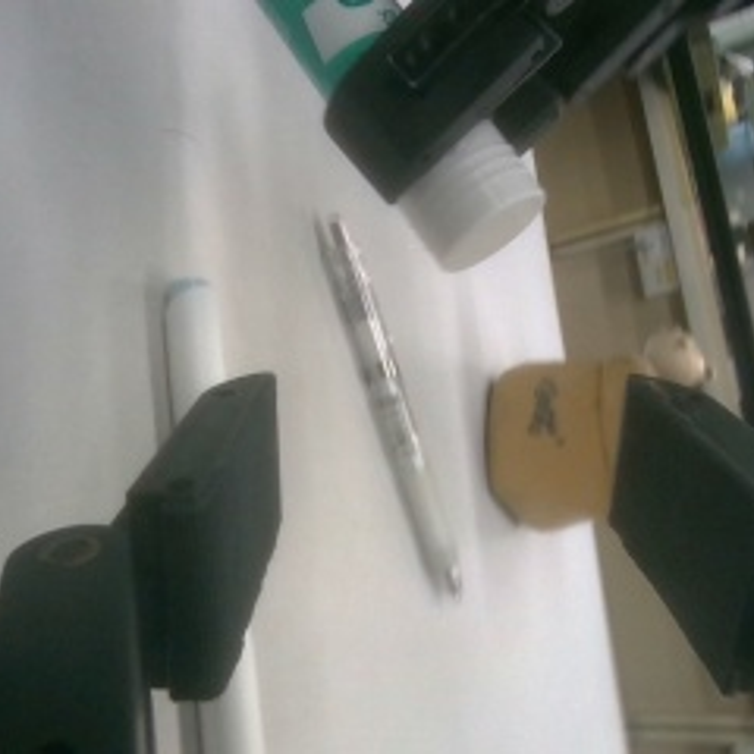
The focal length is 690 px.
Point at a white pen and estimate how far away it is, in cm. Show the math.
Position in the image: (397, 431)
Edges: (329, 222), (453, 594)
Apparent size = √((453 − 329)² + (594 − 222)²) = 392 px
Physical size ≈ 14.7 cm
Depth = focal length × physical size ÷ apparent size = 690 × 14.7 ÷ 392 = 25.9 cm
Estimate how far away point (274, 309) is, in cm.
20.6
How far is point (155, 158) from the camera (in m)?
0.174
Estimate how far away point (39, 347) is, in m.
0.134
